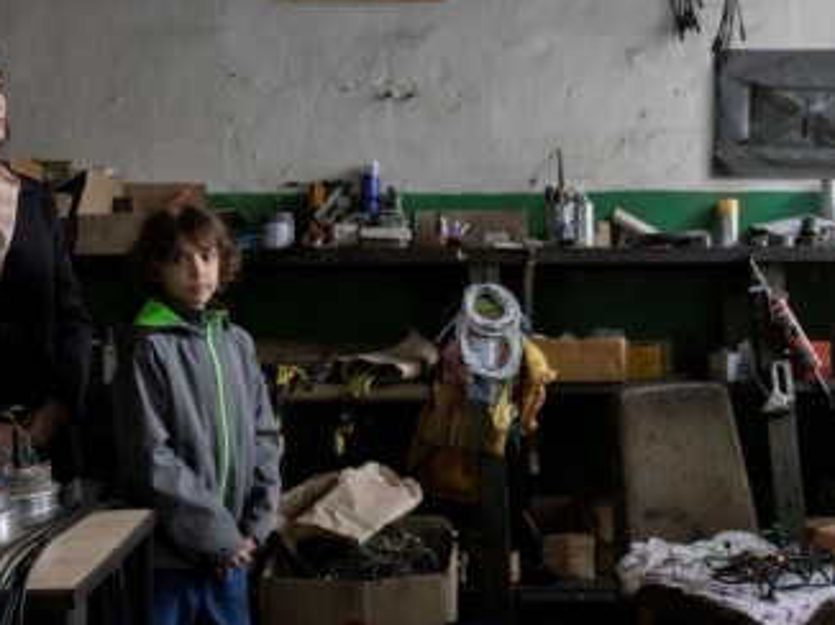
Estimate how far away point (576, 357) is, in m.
3.986
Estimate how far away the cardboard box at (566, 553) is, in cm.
397.5
